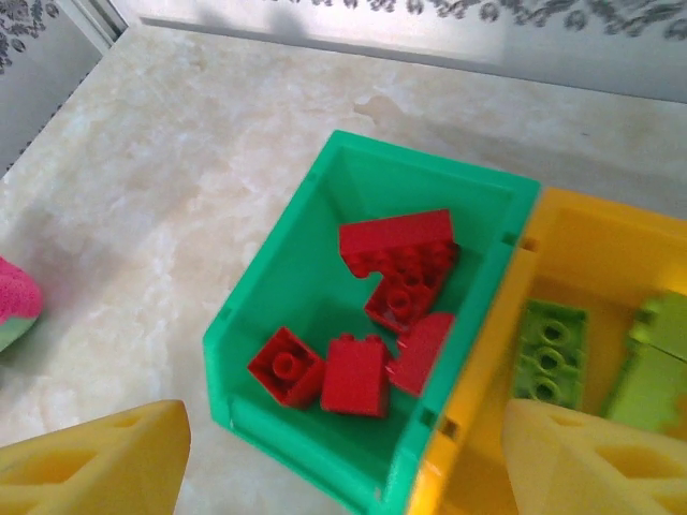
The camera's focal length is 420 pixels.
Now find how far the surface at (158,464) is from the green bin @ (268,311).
My estimate is 161 millimetres.
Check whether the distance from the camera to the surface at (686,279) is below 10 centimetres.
no
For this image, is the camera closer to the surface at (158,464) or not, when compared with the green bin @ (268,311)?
yes
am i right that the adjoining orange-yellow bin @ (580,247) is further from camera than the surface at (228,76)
no
